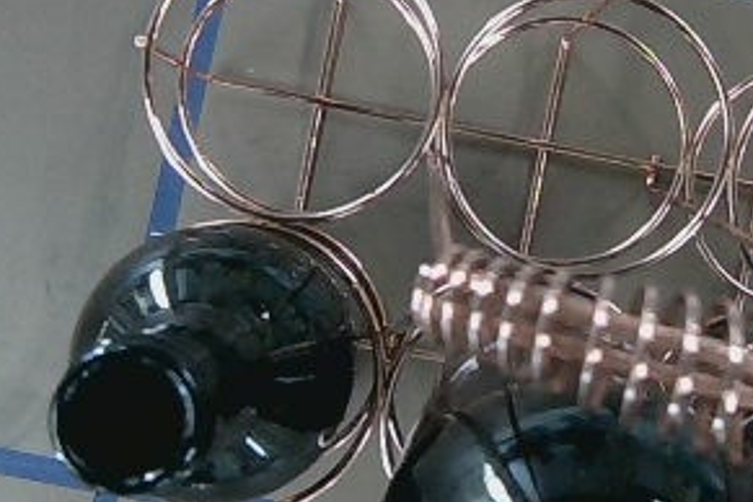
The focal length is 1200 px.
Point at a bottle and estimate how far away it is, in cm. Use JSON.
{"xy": [210, 373], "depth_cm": 21.7}
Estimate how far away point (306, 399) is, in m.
0.289
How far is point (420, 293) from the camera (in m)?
0.157
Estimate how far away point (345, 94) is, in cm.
45.8
